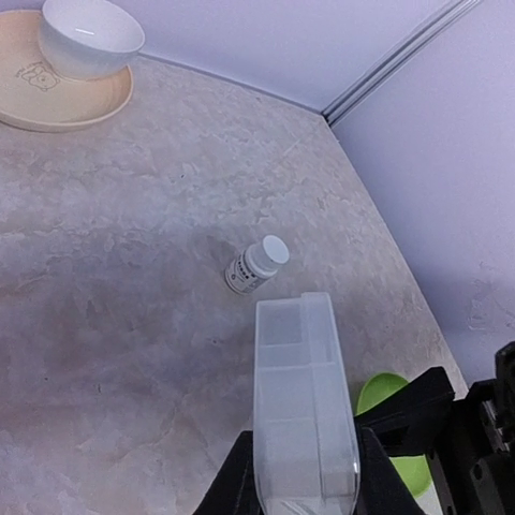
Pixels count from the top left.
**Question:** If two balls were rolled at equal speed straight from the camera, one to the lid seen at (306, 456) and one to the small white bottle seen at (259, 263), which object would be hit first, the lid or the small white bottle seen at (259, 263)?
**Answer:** The lid

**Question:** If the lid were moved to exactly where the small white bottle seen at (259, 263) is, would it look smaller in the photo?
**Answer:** Yes

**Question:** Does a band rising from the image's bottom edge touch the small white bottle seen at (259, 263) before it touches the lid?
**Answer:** No

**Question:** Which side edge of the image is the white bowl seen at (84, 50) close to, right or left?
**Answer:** Left

